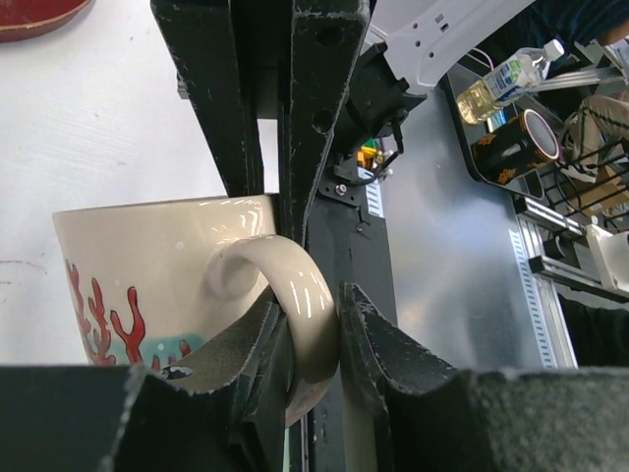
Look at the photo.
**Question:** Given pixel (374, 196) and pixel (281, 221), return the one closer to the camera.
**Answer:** Pixel (281, 221) is closest.

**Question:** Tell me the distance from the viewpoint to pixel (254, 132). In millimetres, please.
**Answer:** Looks like 160 mm.

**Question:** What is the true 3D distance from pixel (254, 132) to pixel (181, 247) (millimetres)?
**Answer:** Approximately 51 mm.

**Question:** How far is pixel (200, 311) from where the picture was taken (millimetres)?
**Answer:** I'd say 149 mm.

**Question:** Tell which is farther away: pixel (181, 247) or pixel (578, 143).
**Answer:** The more distant is pixel (578, 143).

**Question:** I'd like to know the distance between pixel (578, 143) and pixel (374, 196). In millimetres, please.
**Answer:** I get 2476 mm.

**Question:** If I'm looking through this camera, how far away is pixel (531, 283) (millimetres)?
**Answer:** That's 756 mm.

